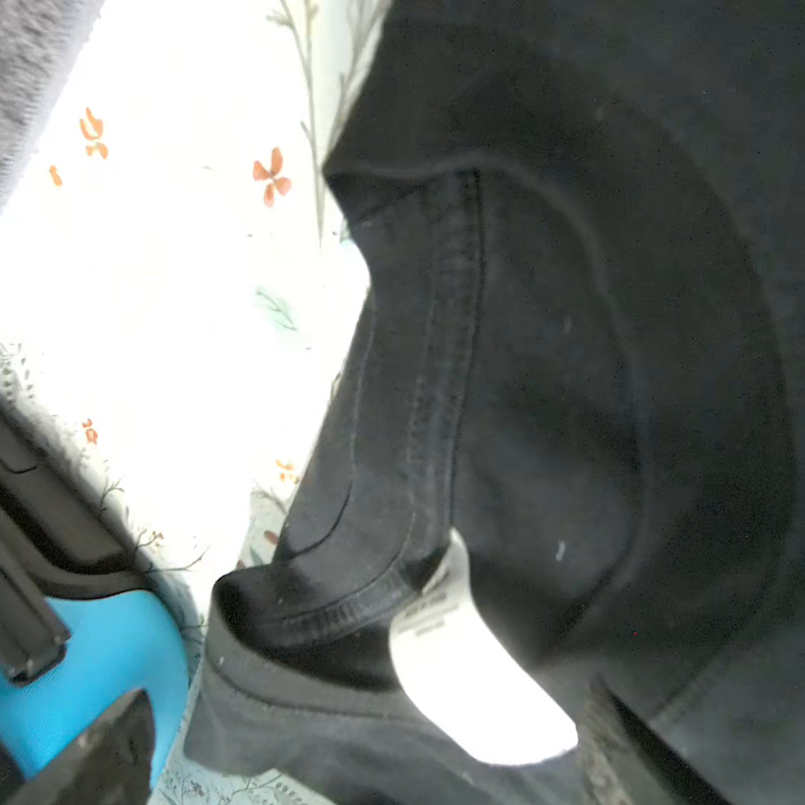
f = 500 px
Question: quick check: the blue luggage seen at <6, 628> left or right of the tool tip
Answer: left

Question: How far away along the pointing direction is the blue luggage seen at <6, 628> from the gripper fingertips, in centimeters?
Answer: roughly 8.1 centimeters

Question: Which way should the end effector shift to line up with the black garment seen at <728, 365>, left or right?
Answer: right

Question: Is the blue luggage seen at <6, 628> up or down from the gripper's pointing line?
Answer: down

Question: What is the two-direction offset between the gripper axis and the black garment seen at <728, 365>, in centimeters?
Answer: 5.4 centimeters to the right, 6.3 centimeters up

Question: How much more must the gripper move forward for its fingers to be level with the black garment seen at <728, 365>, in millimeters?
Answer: roughly 8 millimeters

